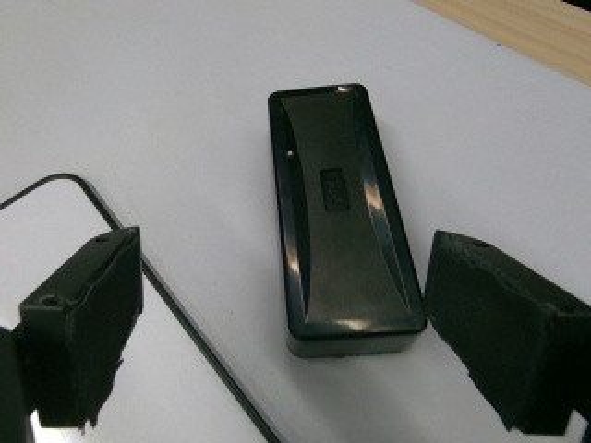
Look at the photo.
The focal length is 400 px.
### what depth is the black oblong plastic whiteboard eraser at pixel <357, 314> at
0.142 m

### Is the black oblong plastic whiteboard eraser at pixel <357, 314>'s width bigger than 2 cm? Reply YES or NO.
YES

